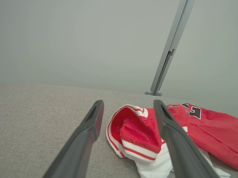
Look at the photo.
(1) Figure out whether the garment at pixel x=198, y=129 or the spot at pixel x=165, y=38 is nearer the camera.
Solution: the garment at pixel x=198, y=129
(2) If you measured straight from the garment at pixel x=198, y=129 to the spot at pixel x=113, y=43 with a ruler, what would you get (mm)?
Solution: about 528 millimetres
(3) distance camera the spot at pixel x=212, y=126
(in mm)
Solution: about 249 millimetres
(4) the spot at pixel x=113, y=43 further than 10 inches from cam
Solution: yes
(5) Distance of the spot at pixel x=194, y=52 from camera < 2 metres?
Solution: yes
